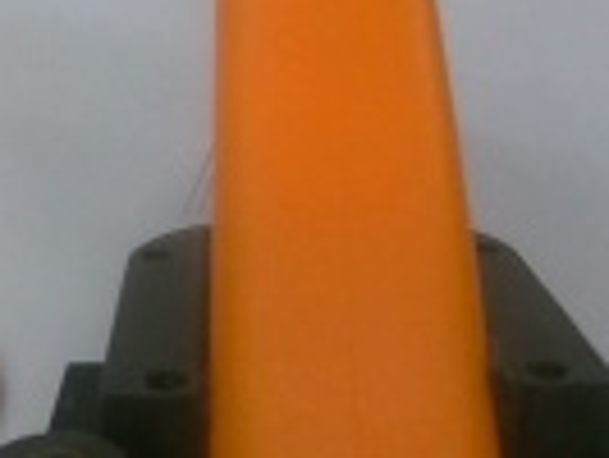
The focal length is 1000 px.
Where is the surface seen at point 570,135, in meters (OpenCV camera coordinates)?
(0.053, -0.019, 0.204)

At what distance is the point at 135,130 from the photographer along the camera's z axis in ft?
0.642

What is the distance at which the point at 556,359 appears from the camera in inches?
3.17

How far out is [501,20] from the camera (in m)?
0.223

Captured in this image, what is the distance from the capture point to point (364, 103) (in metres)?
0.079

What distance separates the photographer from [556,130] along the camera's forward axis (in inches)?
8.08

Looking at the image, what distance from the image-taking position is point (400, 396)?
0.242 feet

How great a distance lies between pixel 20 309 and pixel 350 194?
0.351 feet

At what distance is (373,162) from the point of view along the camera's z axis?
78 millimetres

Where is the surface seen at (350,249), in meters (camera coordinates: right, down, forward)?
(0.003, 0.002, 0.077)

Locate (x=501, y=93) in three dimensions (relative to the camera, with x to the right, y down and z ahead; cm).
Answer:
(4.0, -2.8, 21.0)

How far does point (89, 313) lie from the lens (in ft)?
0.558

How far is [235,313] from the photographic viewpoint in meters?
0.078
